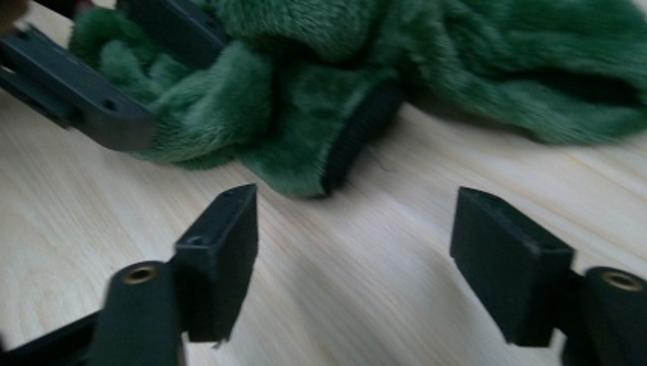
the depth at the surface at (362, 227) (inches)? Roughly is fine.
The camera is separated from the surface at (362, 227) by 5in.
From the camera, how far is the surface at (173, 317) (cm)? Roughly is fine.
The distance from the camera to the surface at (173, 317) is 5cm.
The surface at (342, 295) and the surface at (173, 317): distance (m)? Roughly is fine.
A straight line from the surface at (342, 295) to the surface at (173, 317) would be 0.07m long.
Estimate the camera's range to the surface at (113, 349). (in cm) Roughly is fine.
In this image, the depth of the surface at (113, 349) is roughly 4cm.
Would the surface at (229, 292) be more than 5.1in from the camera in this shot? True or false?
false
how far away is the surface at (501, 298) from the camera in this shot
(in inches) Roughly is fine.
The surface at (501, 298) appears at a camera distance of 3in.
